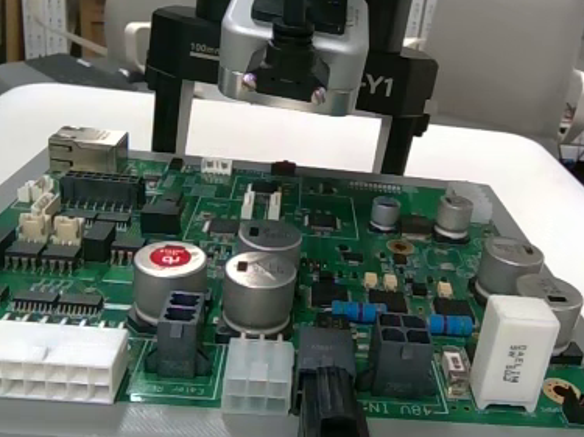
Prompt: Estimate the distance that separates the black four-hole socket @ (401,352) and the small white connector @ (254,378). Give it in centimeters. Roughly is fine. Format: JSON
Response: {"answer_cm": 3}

